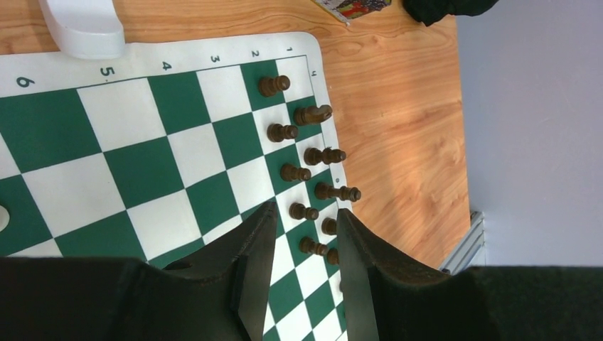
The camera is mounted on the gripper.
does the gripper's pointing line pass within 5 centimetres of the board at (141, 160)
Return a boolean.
False

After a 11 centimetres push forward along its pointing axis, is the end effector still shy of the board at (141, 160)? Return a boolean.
False

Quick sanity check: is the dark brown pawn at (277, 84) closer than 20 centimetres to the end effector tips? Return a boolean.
True

